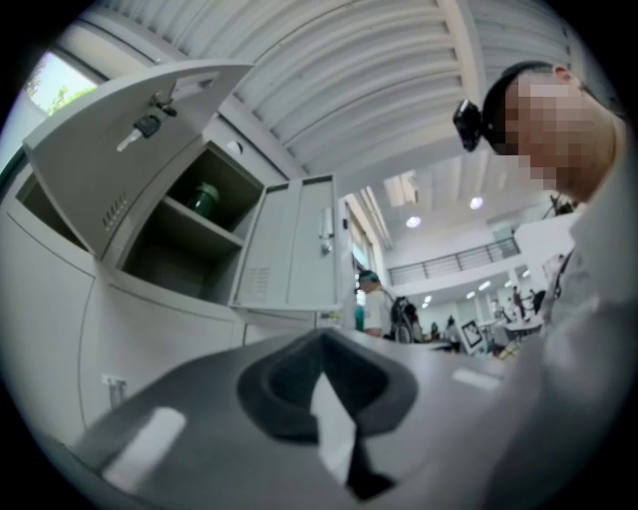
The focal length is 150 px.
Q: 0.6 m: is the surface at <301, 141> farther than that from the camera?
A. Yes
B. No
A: A.
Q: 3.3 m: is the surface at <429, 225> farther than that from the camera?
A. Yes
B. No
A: A.
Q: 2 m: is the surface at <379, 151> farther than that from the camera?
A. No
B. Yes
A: A.
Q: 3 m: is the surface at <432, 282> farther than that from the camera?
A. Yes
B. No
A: A.
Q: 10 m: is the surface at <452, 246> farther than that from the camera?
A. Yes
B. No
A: B.
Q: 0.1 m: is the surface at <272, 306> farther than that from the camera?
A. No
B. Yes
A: B.
